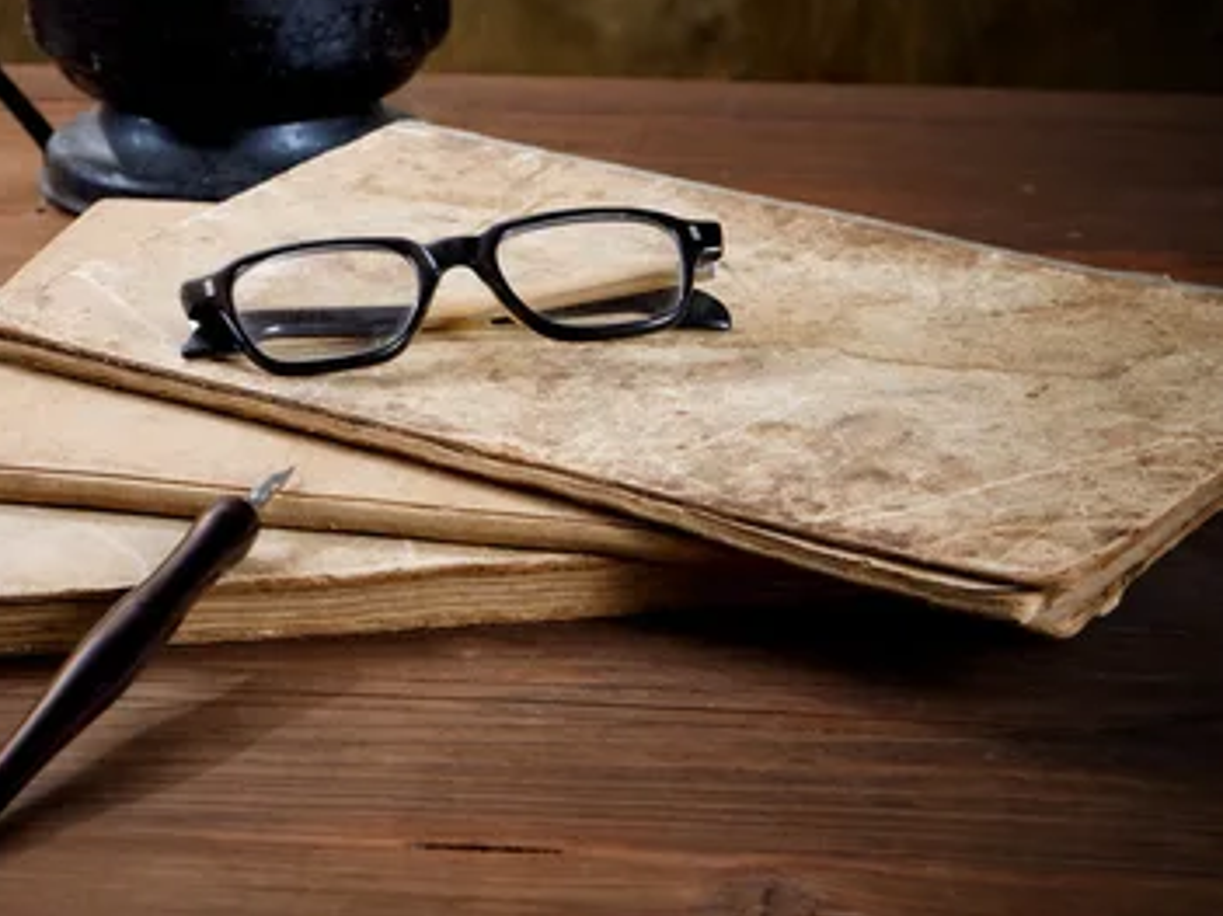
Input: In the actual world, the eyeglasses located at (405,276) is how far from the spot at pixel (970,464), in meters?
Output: 0.18 m
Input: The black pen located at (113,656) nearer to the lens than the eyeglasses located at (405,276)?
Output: yes
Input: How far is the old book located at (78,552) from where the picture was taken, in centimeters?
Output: 110 cm
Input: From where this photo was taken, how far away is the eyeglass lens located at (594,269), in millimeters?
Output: 1224 mm
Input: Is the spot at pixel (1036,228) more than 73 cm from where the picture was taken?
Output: yes
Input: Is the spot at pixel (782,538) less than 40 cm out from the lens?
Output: no
